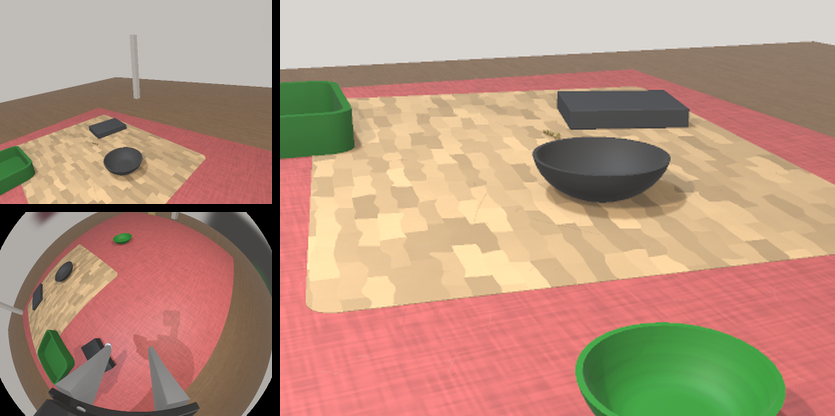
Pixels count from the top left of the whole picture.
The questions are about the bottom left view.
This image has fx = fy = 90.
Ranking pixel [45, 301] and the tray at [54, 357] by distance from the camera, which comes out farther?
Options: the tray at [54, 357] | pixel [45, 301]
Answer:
pixel [45, 301]
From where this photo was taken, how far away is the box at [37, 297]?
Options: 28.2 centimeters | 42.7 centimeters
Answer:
28.2 centimeters
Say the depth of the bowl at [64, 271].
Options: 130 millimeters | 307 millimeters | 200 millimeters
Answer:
307 millimeters
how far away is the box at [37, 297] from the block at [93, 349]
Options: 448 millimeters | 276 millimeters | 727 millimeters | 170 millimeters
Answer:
448 millimeters
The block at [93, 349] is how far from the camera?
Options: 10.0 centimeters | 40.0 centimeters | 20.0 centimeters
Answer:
20.0 centimeters
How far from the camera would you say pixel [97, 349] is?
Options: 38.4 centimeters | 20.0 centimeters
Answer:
20.0 centimeters
